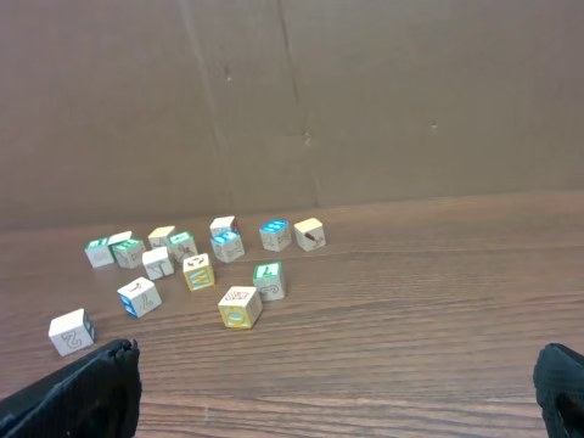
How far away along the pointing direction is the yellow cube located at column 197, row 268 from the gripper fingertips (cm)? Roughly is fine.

About 33 cm.

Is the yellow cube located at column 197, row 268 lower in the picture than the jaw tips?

No.

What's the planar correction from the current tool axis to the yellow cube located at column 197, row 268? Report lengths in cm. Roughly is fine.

18 cm left, 18 cm down.

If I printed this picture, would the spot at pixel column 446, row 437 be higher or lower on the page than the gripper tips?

Lower.

